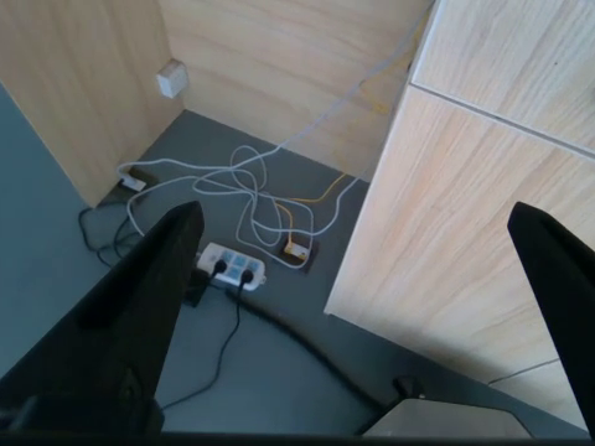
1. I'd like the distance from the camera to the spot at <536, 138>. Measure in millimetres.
The spot at <536, 138> sits about 387 mm away.
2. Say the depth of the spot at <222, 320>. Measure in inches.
Depth: 39.0 in.
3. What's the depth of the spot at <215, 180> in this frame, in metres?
Around 1.172 m.
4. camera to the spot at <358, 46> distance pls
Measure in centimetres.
The spot at <358, 46> sits about 89.2 cm away.
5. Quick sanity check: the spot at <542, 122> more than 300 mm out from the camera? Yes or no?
yes
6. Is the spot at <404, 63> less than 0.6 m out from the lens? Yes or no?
no
